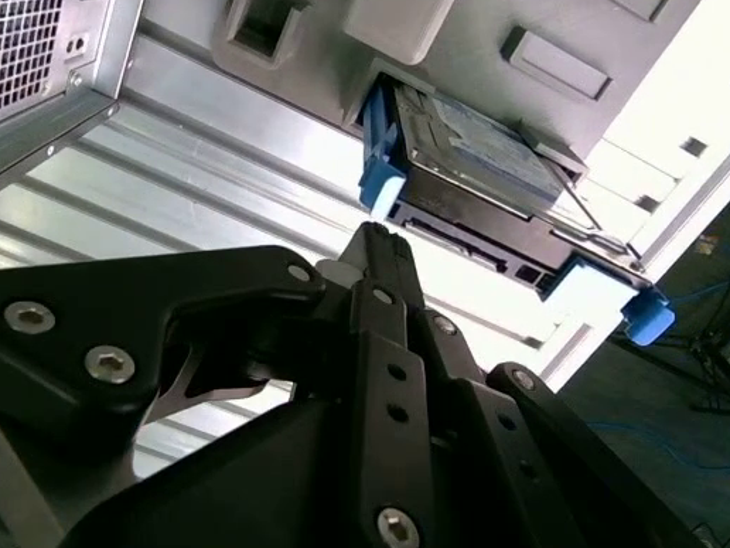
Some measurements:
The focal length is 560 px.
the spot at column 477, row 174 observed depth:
7.7 inches
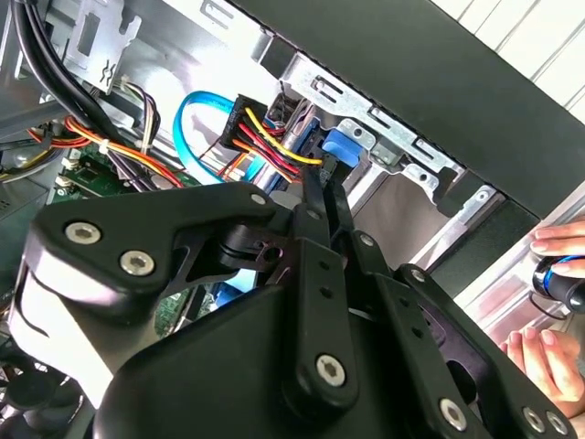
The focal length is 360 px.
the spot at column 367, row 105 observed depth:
5.3 inches
